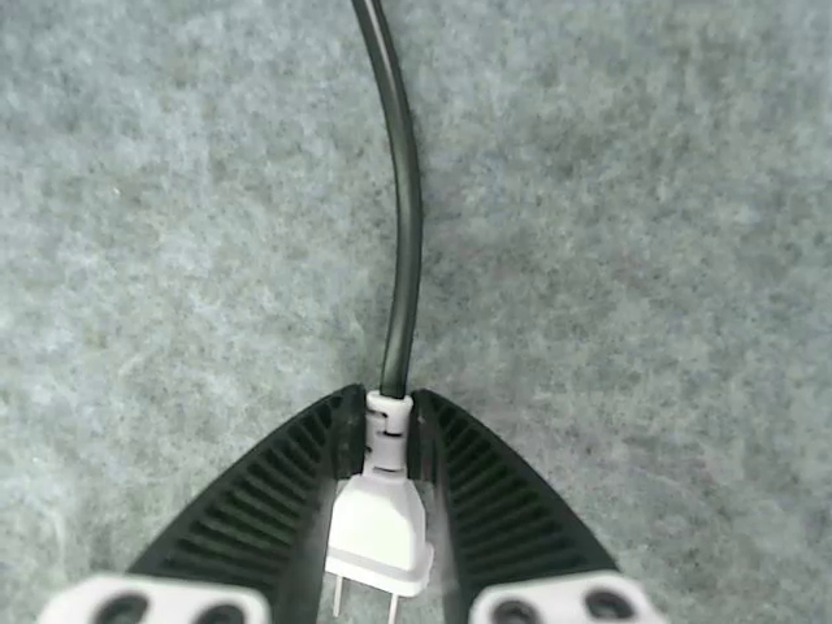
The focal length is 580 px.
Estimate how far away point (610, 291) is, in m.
0.120
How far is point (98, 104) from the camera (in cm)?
11.5
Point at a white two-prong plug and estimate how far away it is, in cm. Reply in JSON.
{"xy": [380, 549], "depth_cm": 12.1}
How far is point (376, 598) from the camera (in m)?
0.134
